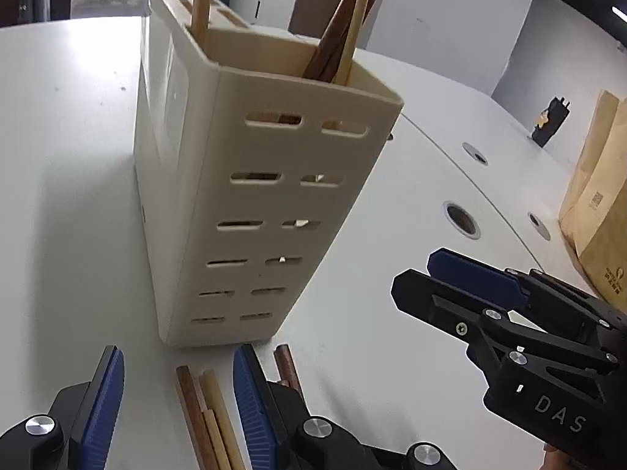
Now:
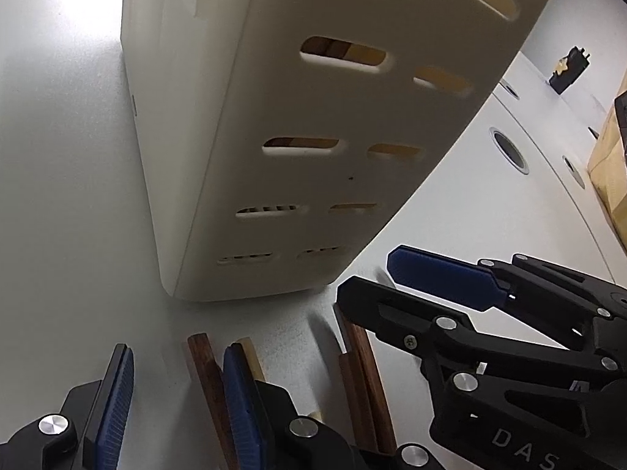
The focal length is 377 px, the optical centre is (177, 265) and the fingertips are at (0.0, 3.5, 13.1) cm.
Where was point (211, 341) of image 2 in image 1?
[191, 373]
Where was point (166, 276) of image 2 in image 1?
[163, 325]
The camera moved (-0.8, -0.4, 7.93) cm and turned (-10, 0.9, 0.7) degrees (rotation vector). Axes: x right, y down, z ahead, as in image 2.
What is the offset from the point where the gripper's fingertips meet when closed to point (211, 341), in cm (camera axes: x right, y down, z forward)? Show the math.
Same point in image 1: (191, 373)
Lens distortion: small
With the camera's turn undone = (191, 373) rotated by (10, -0.9, -0.7) degrees = (186, 304)
Shift in y = 304 − 341 = -37 px
Pixels from centre = 304 − 265 = 39 px
Depth = (focal length × move down − pixels from centre × move ahead) / shift = (377 × (-0.4) − 39 × 7.93) / (-37) = (-150.8 − 309.27) / (-37) = -460.07 / (-37) = 12.4 cm
Right of the camera = (x − centre x) × depth / focal length = (211 − 177) × 12.4 / 377 = 1.1 cm
Down from the camera = (y − centre y) × depth / focal length = (341 − 265) × 12.4 / 377 = 2.5 cm
From the fingertips = (right, down, depth) − fingertips = (1.1, 2.5, 12.4) − (0.0, 3.5, 13.1) = (1.1, -1.0, -0.7) cm
If I closed now, would that point be between the fingertips? maybe
